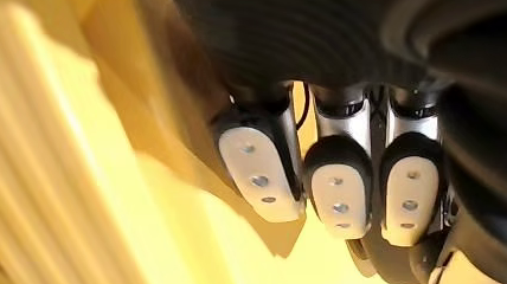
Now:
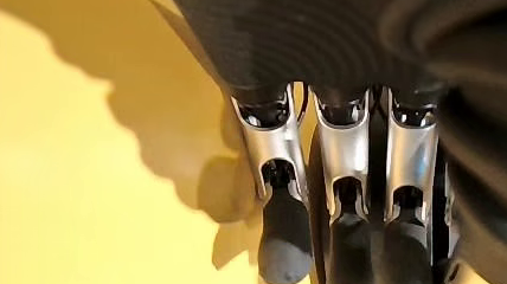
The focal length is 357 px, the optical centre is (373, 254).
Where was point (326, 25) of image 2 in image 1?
on the gripper
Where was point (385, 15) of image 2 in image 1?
on the gripper
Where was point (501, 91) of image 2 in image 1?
on the gripper
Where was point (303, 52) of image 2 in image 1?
on the gripper
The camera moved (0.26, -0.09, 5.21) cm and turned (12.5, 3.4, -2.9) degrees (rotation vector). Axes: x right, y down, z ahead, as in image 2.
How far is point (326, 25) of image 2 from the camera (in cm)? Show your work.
Same point in image 1: it moves with the camera, so can't triangulate
Estimated depth ≈ 5.8 cm
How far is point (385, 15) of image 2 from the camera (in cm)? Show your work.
Same point in image 1: it moves with the camera, so can't triangulate
Estimated depth ≈ 5.1 cm
